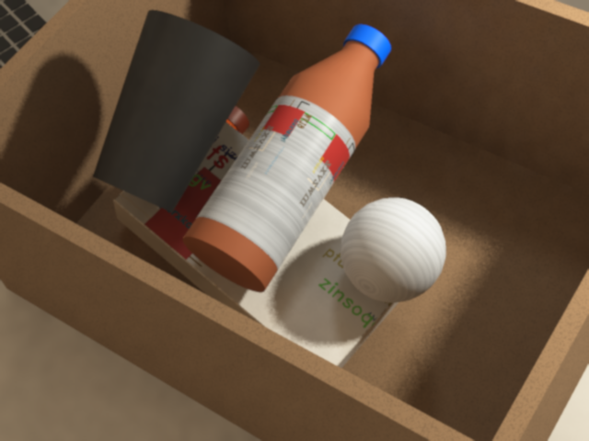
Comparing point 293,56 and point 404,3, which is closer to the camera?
point 404,3

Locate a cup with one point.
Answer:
(171,107)

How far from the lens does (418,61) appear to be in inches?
29.54

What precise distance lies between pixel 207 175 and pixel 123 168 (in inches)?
3.18

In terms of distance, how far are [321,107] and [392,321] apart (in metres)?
0.174

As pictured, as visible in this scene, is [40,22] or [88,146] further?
[40,22]

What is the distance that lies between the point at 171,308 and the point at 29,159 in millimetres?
205

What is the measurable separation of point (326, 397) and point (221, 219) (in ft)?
0.450

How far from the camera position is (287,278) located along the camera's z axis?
66.0 centimetres

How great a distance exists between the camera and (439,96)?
0.768 meters

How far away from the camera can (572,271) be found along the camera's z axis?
72.2 centimetres

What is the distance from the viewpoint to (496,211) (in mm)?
756

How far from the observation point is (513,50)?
0.683 meters

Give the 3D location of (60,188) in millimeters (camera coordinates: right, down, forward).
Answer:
(-176, -24, 751)

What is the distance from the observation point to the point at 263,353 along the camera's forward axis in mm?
533

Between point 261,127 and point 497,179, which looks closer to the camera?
point 261,127

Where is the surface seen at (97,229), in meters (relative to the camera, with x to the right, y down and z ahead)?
(-0.155, 0.007, 0.784)

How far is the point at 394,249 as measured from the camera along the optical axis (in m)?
0.604
